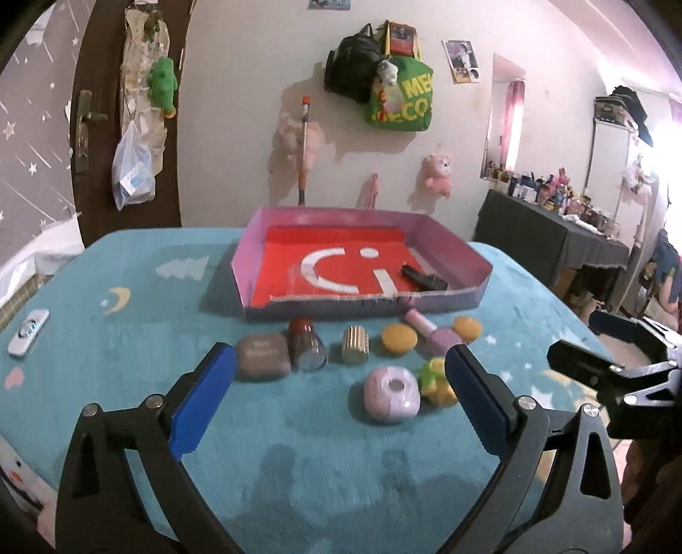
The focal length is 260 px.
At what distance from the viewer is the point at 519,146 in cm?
127.3

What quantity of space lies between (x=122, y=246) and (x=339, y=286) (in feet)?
1.47

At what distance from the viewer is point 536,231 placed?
1029mm

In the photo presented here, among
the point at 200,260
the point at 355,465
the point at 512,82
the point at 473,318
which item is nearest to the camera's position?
the point at 355,465

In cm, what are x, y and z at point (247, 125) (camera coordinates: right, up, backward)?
(-45.1, 72.2, -109.1)

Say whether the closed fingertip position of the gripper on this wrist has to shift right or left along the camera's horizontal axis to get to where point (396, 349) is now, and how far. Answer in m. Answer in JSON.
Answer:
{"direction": "right", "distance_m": 0.055}

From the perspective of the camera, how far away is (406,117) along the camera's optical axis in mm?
1032

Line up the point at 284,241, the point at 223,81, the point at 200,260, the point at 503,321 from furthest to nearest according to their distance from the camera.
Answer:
the point at 223,81 → the point at 284,241 → the point at 200,260 → the point at 503,321

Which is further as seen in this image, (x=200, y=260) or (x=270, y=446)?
(x=200, y=260)

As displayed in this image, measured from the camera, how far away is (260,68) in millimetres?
950

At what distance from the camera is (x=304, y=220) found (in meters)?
0.45

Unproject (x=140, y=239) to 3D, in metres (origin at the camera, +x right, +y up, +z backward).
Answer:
(-0.416, 0.069, -0.434)

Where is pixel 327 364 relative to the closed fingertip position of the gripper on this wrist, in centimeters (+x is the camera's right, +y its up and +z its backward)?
(-1.0, -5.1, -10.4)

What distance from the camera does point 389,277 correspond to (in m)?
0.38

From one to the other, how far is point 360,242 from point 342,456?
36.7 cm

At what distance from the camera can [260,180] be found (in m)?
1.24

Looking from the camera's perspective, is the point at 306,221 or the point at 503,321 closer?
the point at 503,321

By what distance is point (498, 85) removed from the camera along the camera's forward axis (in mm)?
1070

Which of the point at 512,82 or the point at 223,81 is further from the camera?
the point at 512,82

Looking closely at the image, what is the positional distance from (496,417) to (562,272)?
1331 mm

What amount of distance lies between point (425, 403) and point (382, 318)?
12.1cm

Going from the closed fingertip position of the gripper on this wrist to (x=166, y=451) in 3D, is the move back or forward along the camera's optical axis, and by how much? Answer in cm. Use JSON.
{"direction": "back", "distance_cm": 8.6}

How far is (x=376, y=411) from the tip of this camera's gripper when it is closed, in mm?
88

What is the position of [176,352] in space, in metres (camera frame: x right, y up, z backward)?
(-0.161, -0.079, -0.216)

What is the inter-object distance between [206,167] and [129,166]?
0.58 m

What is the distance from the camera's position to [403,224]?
18.96 inches

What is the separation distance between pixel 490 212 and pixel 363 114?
93.5 cm
